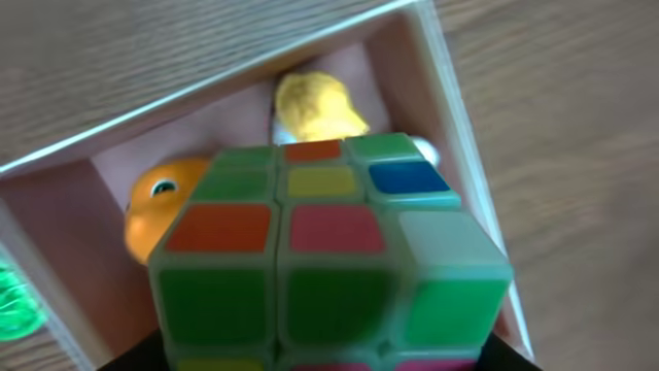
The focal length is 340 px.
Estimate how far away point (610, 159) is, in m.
0.269
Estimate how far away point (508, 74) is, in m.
0.239
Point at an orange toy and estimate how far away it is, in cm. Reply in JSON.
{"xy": [155, 201], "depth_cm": 16.4}
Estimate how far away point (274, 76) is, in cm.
21.1
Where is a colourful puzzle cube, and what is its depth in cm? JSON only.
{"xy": [330, 259], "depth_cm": 5.2}
